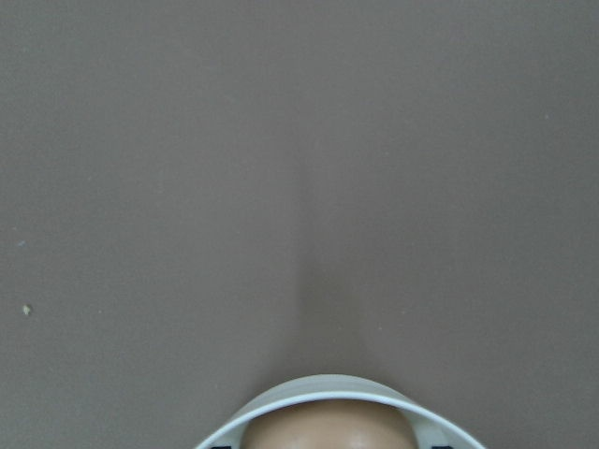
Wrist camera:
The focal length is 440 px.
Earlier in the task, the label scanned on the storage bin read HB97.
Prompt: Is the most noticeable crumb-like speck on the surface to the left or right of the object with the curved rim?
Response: Left

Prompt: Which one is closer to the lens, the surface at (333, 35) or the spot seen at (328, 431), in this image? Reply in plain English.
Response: Of the surface at (333, 35) and the spot seen at (328, 431), nearest the camera position is the spot seen at (328, 431).

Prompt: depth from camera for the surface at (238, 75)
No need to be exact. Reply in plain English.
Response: Along the camera's viewing axis, the surface at (238, 75) is 167 mm out.

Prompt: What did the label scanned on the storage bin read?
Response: The storage bin's label read HB97.

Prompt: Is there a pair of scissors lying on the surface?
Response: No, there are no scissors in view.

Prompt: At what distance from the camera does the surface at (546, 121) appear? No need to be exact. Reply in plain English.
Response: Along the camera's viewing axis, the surface at (546, 121) is 169 mm out.

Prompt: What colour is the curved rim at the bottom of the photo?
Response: White

